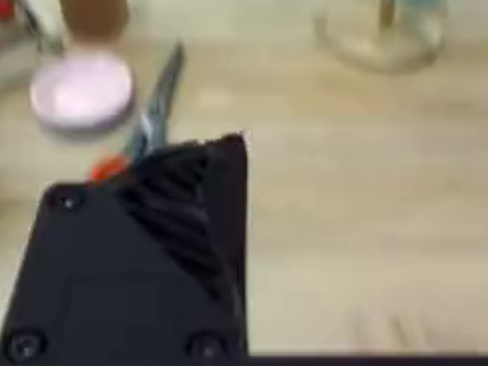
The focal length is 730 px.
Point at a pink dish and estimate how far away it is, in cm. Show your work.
Position in the image: (81, 87)
Edge pixels: (31, 91), (131, 91)
Size in the image = 131 - 31 = 100 px
Actual size ~ 7.9 cm
Distance = focal length * actual size / size in the image = 730 * 7.9 / 100 = 57.7 cm
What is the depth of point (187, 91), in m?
0.601
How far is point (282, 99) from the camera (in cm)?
59.2
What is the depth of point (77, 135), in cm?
56.5
